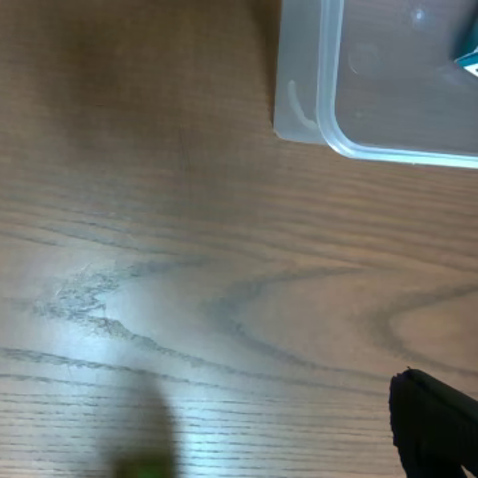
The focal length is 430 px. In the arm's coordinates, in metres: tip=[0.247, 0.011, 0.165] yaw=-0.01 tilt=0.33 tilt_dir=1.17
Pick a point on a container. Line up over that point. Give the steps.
Container: at (380, 98)
Where the gripper would land: (145, 250)
Offset right in the picture ≈ 0.146 m
Offset up in the picture ≈ 0.094 m
Picture right, in the arm's axes = (cos(yaw), sin(yaw)) = (cos(-0.01), sin(-0.01)) = (1.000, -0.010)
Picture up, in the arm's axes = (-sin(yaw), cos(yaw)) = (0.010, 1.000)
Move = offset right · picture right + offset up · picture up = 0.146 · (1.000, -0.010) + 0.094 · (0.010, 1.000) = (0.147, 0.093) m
Goal = tip + move = (0.247, 0.011) + (0.147, 0.093) = (0.394, 0.104) m
Distance to move = √(0.147² + 0.093²) = 0.174 m
Lined up to begin with (within 0.02 m)? 0.174 ≥ 0.02, so no
